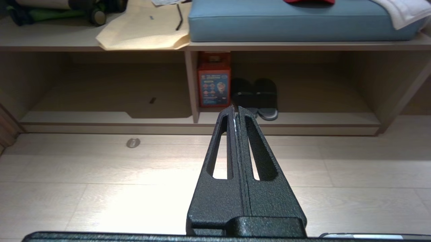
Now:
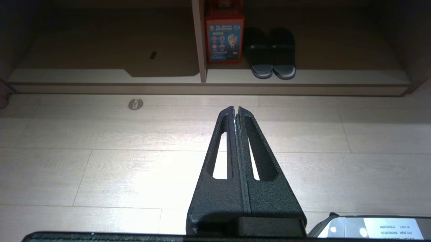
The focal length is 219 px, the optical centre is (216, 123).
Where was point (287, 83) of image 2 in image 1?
[270, 124]
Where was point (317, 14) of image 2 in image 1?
[295, 68]
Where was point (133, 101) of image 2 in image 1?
[131, 140]
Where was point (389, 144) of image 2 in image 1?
[369, 178]
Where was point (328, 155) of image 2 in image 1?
[312, 189]
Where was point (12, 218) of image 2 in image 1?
out of view
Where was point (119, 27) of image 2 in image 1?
[125, 77]
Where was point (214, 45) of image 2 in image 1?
[205, 91]
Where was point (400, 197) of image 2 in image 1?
[384, 230]
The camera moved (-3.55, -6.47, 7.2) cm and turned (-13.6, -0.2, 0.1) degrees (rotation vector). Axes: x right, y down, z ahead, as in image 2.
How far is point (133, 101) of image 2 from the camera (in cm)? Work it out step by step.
Same point in image 1: (131, 140)
Lens distortion: small
With the camera's turn undone = (131, 140) rotated by (13.6, 0.2, -0.1) degrees = (131, 88)
Shift in y = 88 - 101 = -13 px
Pixels from centre = 88 - 123 = -35 px
Depth = (focal length * move down - pixels from centre * move ahead) / shift = (219 * (-6.47) - (-35) * 7.2) / (-13) = (-1416.93 - (-252)) / (-13) = -1164.93 / (-13) = 89.6 cm
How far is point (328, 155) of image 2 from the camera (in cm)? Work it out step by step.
Same point in image 1: (312, 189)
Lens distortion: small
With the camera's turn undone = (312, 189) rotated by (13.6, 0.2, -0.1) degrees = (309, 135)
Shift in y = 135 - 155 = -20 px
Pixels from centre = 135 - 123 = 12 px
Depth = (focal length * move down - pixels from centre * move ahead) / shift = (219 * (-6.47) - 12 * 7.2) / (-20) = (-1416.93 - 86.4) / (-20) = -1503.33 / (-20) = 75.2 cm
